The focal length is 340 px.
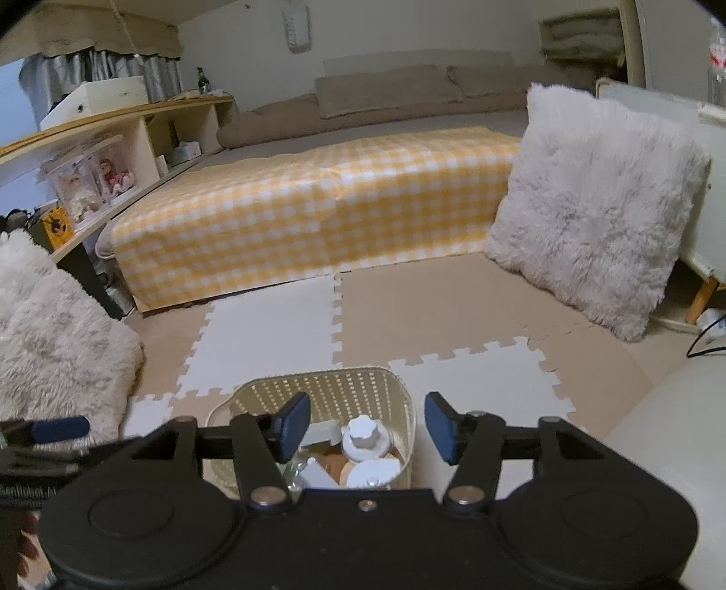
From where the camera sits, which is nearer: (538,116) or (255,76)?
(538,116)

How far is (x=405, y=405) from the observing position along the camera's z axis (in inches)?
12.47

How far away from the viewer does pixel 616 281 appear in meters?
0.401

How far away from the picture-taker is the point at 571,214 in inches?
17.32

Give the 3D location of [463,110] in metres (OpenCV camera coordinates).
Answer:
(0.460, -1.017, 1.423)

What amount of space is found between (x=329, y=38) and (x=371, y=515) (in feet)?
7.029

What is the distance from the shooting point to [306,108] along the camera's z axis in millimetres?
1459

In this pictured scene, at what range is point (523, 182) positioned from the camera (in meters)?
0.527

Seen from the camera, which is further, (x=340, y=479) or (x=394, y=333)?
(x=394, y=333)

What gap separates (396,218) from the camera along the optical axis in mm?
636

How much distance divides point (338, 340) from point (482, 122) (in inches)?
52.91

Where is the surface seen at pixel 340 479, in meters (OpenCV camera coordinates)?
(-0.031, 0.170, 0.317)

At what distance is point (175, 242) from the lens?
0.619 metres

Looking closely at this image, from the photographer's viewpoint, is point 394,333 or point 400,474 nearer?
point 400,474

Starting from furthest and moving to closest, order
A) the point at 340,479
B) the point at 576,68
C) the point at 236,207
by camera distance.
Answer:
1. the point at 576,68
2. the point at 236,207
3. the point at 340,479

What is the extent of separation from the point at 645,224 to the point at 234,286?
0.782 meters

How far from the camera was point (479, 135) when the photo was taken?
0.750 m

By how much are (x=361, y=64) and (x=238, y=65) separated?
729 millimetres

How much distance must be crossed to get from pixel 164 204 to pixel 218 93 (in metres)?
1.303

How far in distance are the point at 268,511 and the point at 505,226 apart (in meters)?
0.635

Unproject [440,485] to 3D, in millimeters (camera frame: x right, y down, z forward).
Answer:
(74, 181, 321)

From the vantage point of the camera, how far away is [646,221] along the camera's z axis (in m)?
0.344

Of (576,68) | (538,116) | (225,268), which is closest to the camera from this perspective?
(538,116)
